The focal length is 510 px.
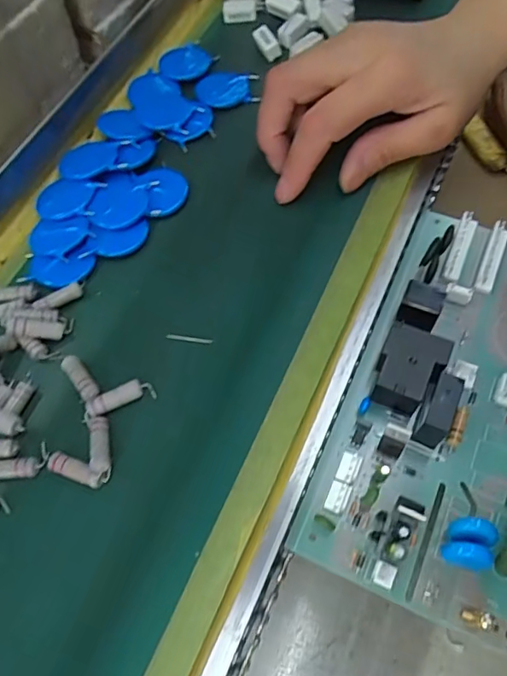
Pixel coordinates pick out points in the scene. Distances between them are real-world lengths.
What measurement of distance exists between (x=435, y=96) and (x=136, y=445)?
21.3cm

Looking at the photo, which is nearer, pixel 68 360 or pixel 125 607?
pixel 125 607

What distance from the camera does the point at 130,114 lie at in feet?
1.002

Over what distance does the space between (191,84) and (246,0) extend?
0.088 m

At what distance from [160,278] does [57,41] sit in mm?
263

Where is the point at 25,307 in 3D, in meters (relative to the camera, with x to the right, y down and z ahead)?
(-0.112, -0.015, 0.249)

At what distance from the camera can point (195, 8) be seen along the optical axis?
1.170 feet

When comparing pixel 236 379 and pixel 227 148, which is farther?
pixel 227 148

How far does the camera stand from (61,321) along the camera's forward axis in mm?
246

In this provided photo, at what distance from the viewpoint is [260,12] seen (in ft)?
1.163

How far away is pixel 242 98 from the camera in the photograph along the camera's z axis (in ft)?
1.029

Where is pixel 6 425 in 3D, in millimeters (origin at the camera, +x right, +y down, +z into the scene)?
(-103, 37, 213)

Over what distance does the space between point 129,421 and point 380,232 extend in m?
0.151

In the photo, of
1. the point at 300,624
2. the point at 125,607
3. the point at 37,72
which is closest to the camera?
the point at 125,607

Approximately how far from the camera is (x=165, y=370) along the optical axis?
0.231 metres

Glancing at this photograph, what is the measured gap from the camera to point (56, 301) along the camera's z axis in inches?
9.80

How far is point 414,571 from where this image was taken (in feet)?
0.640

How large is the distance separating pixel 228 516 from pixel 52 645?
0.078 m

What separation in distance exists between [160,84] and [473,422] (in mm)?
266

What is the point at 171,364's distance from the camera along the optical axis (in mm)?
233

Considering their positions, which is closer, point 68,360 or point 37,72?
point 68,360

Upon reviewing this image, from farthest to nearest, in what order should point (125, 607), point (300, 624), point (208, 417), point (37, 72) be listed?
1. point (37, 72)
2. point (300, 624)
3. point (208, 417)
4. point (125, 607)

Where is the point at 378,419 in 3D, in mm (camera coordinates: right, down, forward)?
(54, 35, 222)
